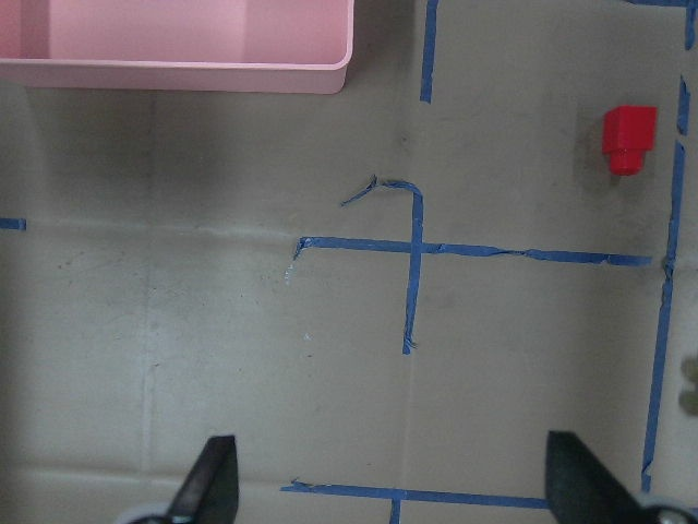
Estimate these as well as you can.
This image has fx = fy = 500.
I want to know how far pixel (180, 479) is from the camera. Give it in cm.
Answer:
49.4
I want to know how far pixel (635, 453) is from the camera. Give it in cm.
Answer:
48.4
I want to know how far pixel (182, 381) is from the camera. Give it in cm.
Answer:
48.7
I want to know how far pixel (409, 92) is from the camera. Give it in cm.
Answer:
46.6
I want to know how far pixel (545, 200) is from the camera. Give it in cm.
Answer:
47.0
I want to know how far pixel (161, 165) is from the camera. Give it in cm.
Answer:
47.4
